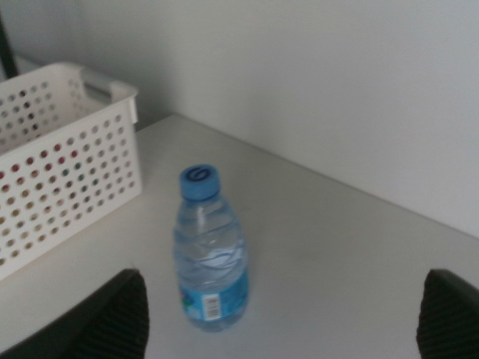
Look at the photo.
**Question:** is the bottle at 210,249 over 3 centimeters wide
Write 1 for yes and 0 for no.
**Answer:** 1

